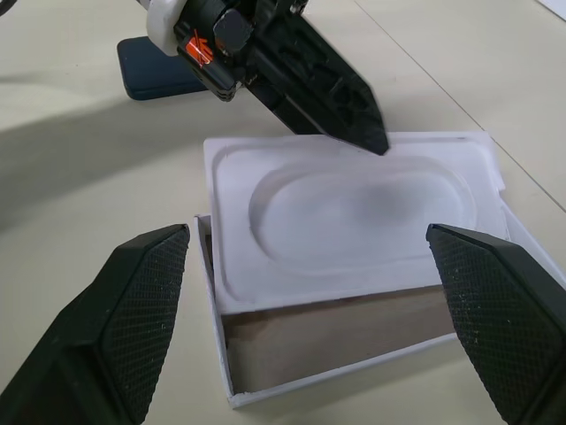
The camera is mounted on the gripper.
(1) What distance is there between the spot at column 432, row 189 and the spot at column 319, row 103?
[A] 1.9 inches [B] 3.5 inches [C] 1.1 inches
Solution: B
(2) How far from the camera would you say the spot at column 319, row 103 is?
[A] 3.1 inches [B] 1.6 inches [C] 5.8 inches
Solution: C
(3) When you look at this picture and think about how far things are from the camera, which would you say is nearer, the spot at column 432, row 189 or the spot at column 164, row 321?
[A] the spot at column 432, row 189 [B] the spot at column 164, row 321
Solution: B
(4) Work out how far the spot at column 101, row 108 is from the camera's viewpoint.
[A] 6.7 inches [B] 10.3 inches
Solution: B
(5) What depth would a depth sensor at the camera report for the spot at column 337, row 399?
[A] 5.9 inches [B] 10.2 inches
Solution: A
